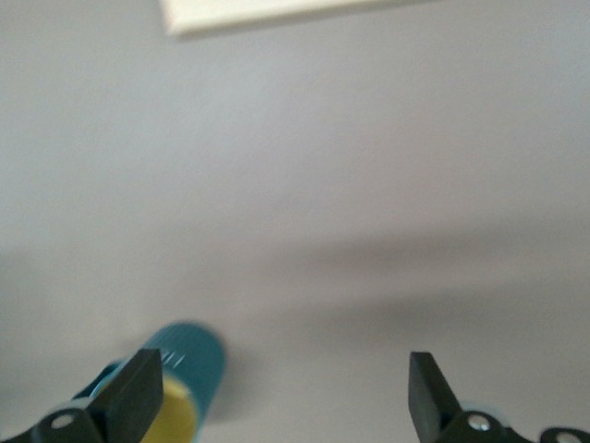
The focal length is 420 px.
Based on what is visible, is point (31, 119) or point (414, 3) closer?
point (414, 3)

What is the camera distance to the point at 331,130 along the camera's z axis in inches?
14.45

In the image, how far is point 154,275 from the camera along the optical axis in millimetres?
399

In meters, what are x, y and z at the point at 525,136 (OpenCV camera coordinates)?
(0.201, -0.074, 0.353)

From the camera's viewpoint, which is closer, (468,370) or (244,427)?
(468,370)

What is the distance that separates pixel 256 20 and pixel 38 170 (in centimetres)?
24.0

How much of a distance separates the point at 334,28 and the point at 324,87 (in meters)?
0.05

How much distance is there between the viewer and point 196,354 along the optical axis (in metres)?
0.36

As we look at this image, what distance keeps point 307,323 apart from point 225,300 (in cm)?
7.8

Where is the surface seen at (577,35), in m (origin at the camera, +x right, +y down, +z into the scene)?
(0.241, -0.159, 0.338)

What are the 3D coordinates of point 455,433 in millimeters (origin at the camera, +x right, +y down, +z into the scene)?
(39, 51, 100)

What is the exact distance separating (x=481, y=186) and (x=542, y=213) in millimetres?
60

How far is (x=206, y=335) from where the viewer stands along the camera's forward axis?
1.293 ft

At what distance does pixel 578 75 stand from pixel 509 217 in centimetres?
13.4

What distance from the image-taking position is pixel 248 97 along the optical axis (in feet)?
1.21

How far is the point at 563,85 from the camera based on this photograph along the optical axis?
13.57 inches

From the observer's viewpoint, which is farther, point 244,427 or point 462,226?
point 244,427

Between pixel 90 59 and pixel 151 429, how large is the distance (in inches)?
12.23

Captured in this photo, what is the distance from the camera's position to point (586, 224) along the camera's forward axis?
0.36 meters

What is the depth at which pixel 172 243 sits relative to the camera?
39.4 centimetres

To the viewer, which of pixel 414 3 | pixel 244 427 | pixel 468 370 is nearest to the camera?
pixel 414 3

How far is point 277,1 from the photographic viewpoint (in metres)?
0.35

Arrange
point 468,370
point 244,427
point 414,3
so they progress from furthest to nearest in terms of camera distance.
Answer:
point 244,427 > point 468,370 > point 414,3
